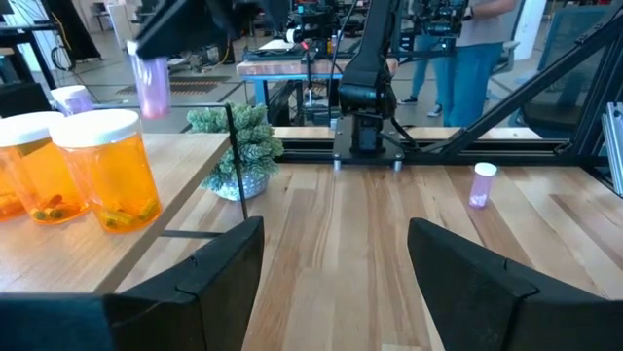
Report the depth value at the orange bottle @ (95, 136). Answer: About 17.2 cm.
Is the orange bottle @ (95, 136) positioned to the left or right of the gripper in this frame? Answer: Left.
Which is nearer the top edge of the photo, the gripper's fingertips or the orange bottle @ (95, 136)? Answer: The orange bottle @ (95, 136).
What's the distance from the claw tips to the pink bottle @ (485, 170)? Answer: About 38.9 cm.
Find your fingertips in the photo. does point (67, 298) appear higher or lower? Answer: Lower.
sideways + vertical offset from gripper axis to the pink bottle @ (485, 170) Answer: Right: 22.2 cm and down: 8.0 cm.
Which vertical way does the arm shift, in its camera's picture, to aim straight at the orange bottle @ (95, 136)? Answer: Up.
